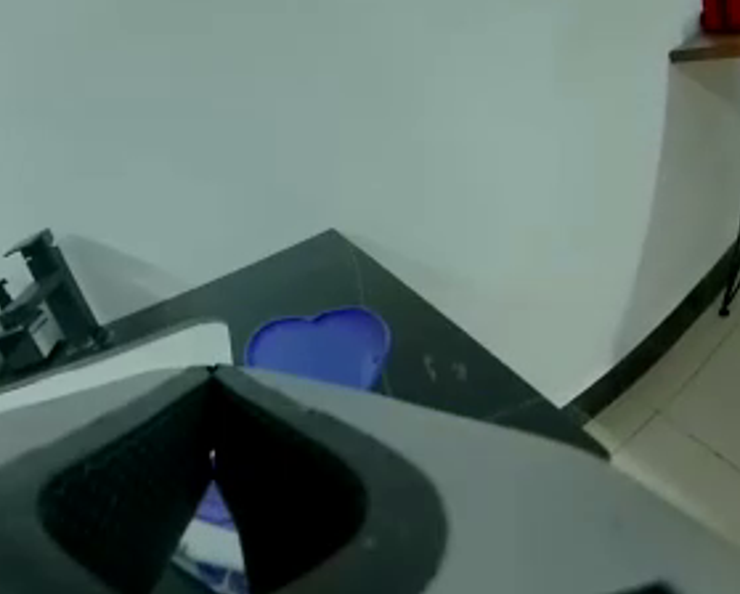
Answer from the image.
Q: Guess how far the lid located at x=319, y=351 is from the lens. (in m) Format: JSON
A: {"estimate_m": 0.286}
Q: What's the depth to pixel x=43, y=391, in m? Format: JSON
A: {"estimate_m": 0.440}
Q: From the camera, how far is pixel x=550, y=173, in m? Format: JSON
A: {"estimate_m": 0.777}
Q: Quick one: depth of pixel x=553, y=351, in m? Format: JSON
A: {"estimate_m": 0.949}
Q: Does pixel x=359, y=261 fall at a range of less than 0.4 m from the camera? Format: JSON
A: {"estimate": false}
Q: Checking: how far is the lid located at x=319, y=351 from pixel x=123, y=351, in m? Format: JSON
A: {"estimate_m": 0.336}
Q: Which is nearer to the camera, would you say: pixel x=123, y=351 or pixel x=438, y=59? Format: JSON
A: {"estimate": "pixel x=123, y=351"}
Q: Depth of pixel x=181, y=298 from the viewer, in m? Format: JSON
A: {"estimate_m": 0.557}
